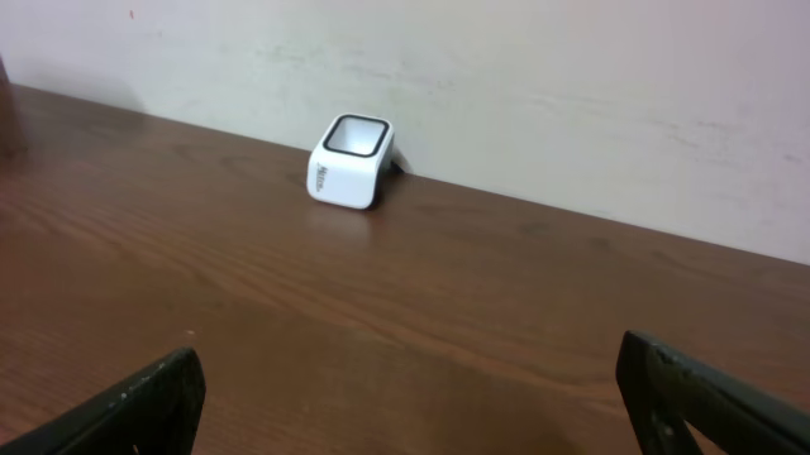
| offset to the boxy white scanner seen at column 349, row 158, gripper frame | left 2.5 inches, down 2.4 inches and forward 16.1 inches |
